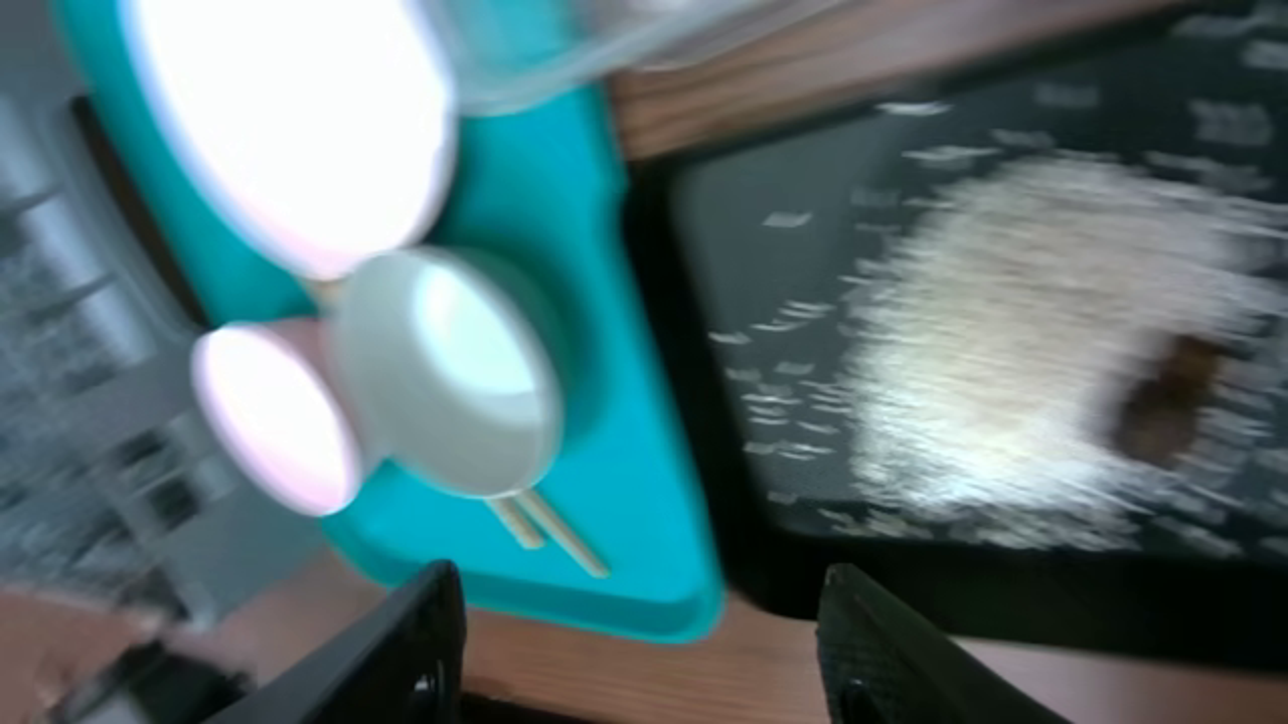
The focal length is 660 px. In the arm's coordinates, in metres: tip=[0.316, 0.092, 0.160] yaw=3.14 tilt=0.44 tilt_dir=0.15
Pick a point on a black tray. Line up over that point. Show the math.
Black tray: pixel (1182, 600)
Spot straight below the gripper: (844, 254)
Offset right in the picture ≈ 0.126 m
Offset up in the picture ≈ -0.096 m
Picture right, in the arm's axes = (cos(yaw), sin(yaw)) = (cos(3.14), sin(3.14)) = (-1.000, 0.002)
Picture up, in the arm's axes = (-sin(yaw), cos(yaw)) = (-0.002, -1.000)
Move = offset right · picture right + offset up · picture up = 0.126 · (-1.000, 0.002) + (-0.096) · (-0.002, -1.000) = (-0.126, 0.096) m
Goal = tip + move = (0.316, 0.092) + (-0.126, 0.096) = (0.190, 0.188) m
Length of the move = √((-0.126)² + 0.096²) = 0.158 m
Lined up before moving (within 0.02 m)? 0.158 ≥ 0.02, so no
